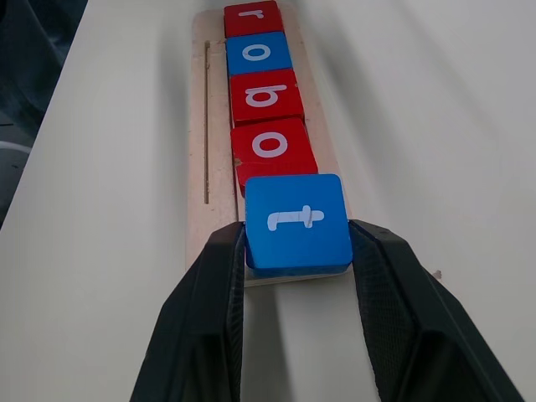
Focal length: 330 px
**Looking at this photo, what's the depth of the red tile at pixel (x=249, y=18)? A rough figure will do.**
Its depth is about 18cm.

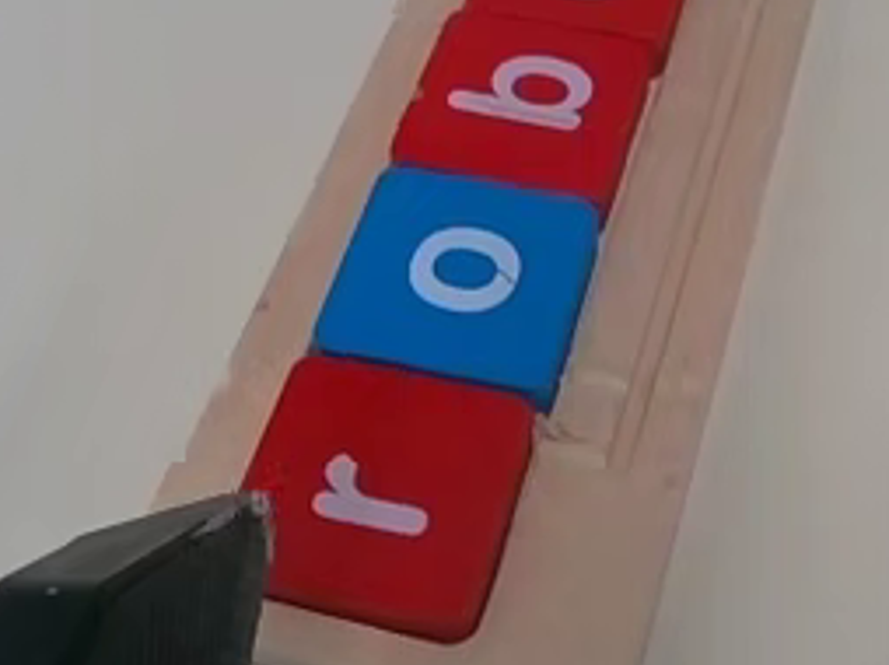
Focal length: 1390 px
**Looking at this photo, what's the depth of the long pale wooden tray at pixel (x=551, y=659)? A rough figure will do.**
Its depth is about 16cm.

